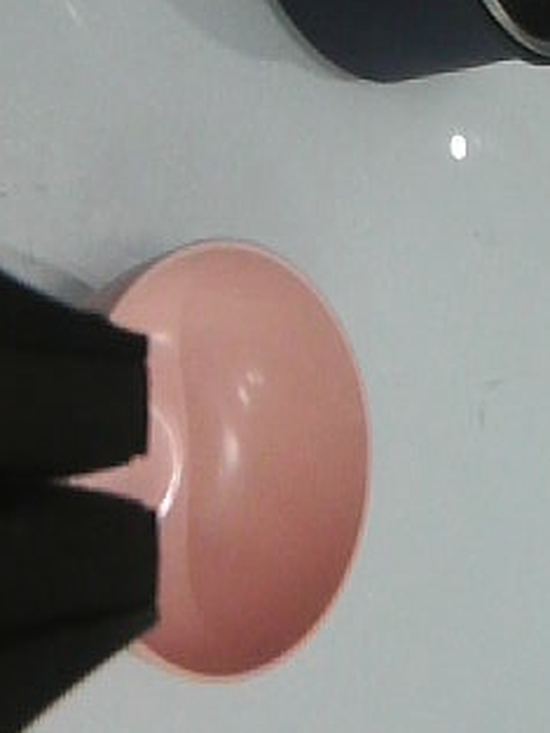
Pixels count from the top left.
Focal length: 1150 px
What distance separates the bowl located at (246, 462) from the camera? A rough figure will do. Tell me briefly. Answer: Looks like 411mm.
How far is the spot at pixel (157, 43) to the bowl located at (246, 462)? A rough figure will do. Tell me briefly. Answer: The distance is about 149mm.
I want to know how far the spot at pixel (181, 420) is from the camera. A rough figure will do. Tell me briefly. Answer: Roughly 400mm.
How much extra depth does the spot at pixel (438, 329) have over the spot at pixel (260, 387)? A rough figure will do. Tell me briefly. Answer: By about 141mm.
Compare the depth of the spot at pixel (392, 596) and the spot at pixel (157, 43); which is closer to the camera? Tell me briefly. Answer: That would be the spot at pixel (157, 43).
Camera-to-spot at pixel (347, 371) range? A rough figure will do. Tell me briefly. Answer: Depth: 397mm.
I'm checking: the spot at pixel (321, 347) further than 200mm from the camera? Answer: Yes.
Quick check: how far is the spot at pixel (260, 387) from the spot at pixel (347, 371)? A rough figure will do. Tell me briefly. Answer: They're about 31mm apart.
